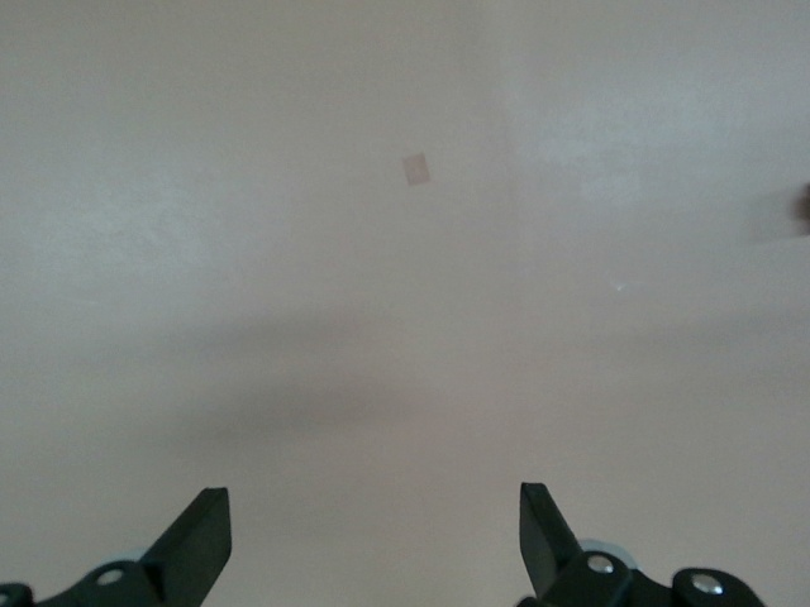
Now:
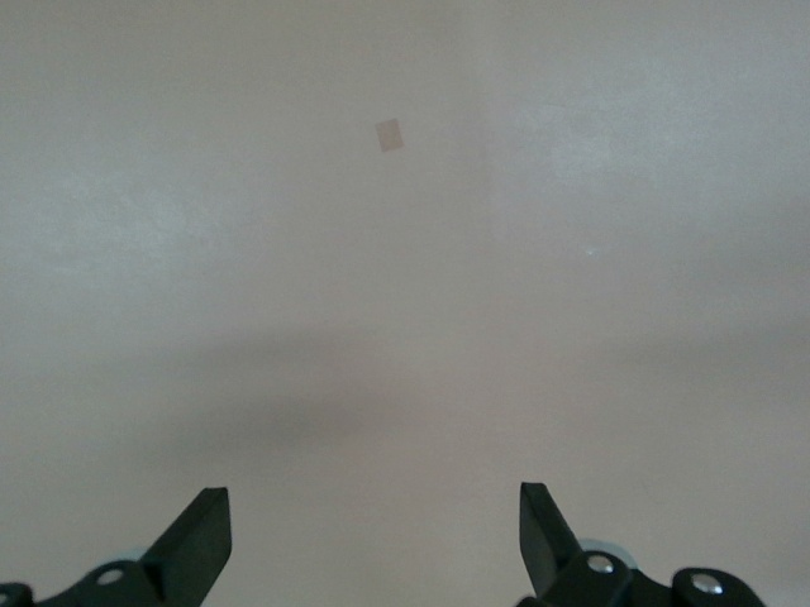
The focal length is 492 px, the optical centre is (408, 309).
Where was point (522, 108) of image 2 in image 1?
[551, 142]
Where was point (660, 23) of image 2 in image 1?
[693, 56]
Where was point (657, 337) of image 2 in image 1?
[686, 372]
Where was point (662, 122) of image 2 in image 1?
[694, 156]
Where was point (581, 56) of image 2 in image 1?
[612, 90]
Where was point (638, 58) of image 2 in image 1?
[670, 92]
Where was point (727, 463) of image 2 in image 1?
[757, 499]
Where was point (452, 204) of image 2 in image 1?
[479, 239]
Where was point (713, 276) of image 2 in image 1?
[744, 311]
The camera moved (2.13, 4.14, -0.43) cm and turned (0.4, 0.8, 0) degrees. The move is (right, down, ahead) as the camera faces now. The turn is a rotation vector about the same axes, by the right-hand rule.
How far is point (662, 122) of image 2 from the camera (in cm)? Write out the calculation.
In image 1: (694, 156)
Lens distortion: small
Corrected for the turn = (694, 156) rotated by (-0.4, -0.8, 0) degrees = (684, 161)
Shift in y = 161 - 122 = 39 px
Pixels from centre = 161 - 309 = -148 px
Depth = (focal length * move down - pixels from centre * move ahead) / shift = (492 * 4.14 - (-148) * (-0.43)) / 39 = (2036.88 - 63.64) / 39 = 1973.24 / 39 = 50.6 cm
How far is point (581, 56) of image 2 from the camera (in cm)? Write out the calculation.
In image 1: (612, 90)
Lens distortion: small
Corrected for the turn = (612, 90) rotated by (-0.4, -0.8, 0) degrees = (603, 95)
Shift in y = 95 - 56 = 39 px
Pixels from centre = 95 - 309 = -214 px
Depth = (focal length * move down - pixels from centre * move ahead) / shift = (492 * 4.14 - (-214) * (-0.43)) / 39 = (2036.88 - 92.02) / 39 = 1944.86 / 39 = 49.9 cm
